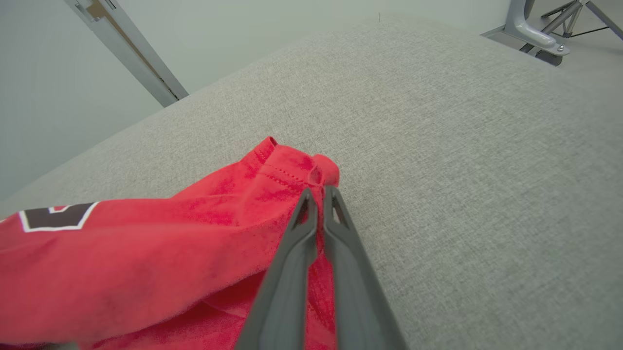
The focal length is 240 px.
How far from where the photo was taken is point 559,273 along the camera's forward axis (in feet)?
0.358

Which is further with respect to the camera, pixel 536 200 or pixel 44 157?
pixel 44 157

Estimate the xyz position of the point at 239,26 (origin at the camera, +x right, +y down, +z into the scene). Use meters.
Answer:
(-0.165, -0.342, 0.549)

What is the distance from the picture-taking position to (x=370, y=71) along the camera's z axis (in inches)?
9.50

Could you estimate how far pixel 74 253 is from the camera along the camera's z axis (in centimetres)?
12.5

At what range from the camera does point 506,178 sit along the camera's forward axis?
142mm

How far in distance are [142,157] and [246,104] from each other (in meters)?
0.126

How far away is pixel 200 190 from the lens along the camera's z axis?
180mm

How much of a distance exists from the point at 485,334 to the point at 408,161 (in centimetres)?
10.2

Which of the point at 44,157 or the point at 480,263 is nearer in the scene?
the point at 480,263

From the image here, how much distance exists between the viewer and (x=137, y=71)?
0.543 m

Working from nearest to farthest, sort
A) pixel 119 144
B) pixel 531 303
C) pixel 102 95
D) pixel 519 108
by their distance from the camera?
pixel 531 303 < pixel 519 108 < pixel 119 144 < pixel 102 95

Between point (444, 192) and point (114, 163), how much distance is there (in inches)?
13.21

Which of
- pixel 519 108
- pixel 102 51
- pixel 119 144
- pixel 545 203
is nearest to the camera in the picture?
pixel 545 203

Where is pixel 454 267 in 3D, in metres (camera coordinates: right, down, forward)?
(0.074, 0.049, 0.122)

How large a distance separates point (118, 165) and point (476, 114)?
355mm

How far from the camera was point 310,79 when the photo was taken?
10.29 inches

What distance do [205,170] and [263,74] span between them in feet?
0.520

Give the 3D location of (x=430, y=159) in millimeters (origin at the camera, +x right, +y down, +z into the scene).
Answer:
(81, -10, 163)

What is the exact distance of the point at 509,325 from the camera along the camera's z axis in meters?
0.103

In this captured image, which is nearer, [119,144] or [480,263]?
[480,263]

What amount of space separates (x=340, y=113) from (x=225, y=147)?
4.40 inches

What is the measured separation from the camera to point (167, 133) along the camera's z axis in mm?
277
